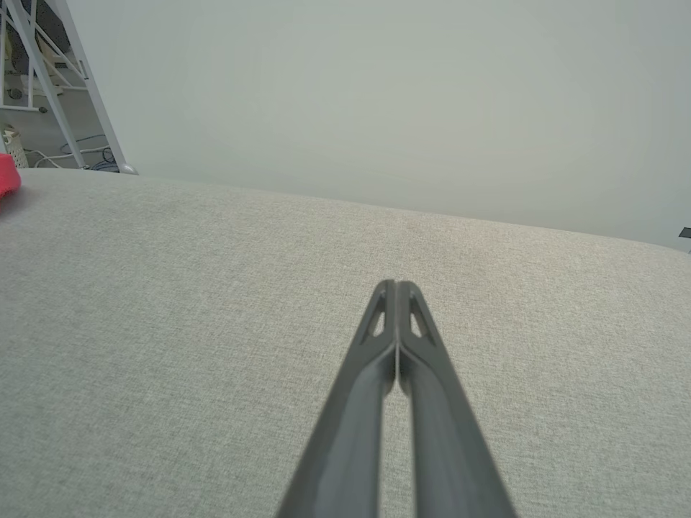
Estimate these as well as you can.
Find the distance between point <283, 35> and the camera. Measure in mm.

Around 570 mm.

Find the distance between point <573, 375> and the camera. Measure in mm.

Around 245 mm.

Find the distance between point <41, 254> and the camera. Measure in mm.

Around 363 mm.

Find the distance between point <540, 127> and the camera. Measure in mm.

Around 532 mm.

